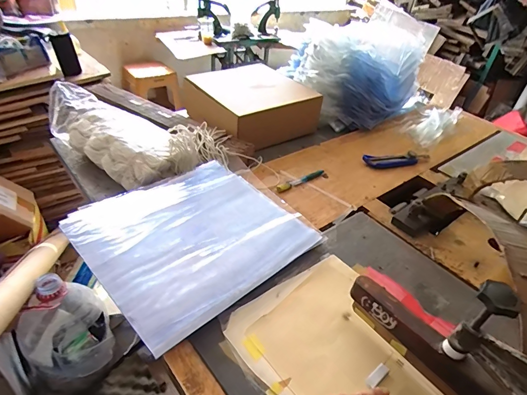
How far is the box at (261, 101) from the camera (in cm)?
91.7
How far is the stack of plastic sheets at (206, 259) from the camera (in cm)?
56.5
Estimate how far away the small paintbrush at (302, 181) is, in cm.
73.3
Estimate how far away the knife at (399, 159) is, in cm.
84.3
